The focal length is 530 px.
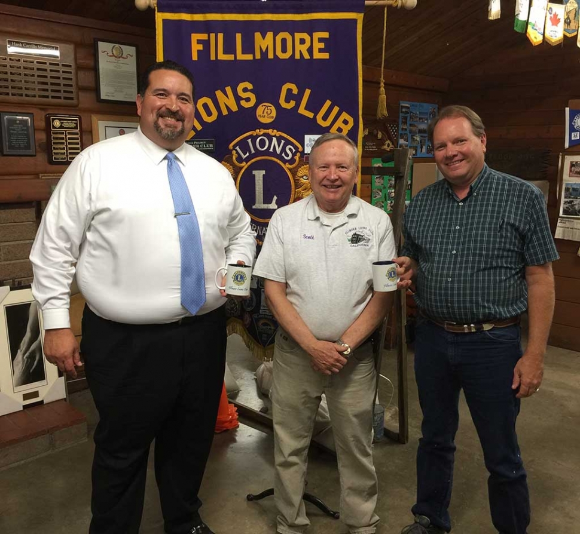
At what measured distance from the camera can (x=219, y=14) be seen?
2512 millimetres

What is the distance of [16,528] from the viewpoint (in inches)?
85.8

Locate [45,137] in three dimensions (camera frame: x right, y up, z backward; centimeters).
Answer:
(-144, 76, -313)

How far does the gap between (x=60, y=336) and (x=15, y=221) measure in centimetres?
174

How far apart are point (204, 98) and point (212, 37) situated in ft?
0.93

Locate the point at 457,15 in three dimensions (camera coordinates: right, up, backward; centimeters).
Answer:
(130, 195, -413)

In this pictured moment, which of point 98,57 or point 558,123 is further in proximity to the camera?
point 558,123

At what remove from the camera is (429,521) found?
2.04 metres

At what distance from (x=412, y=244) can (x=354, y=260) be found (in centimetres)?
26

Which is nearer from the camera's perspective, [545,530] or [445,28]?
[545,530]

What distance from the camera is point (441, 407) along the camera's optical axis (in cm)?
191

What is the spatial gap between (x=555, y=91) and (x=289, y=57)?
325 centimetres

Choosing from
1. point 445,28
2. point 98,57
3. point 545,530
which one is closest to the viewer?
point 545,530

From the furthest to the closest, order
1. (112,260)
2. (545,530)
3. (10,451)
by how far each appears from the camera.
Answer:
(10,451) → (545,530) → (112,260)

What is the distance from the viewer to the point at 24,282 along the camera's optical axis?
3.19 metres

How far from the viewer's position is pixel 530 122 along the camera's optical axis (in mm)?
4895

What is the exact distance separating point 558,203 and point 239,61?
3128 mm

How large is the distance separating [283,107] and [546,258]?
143 centimetres

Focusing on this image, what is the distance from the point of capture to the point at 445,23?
13.8 ft

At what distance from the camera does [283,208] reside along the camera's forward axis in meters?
1.99

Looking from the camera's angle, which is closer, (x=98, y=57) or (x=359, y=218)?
(x=359, y=218)

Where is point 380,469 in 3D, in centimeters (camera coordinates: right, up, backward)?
(45, -100, -262)

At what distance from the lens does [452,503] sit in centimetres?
234
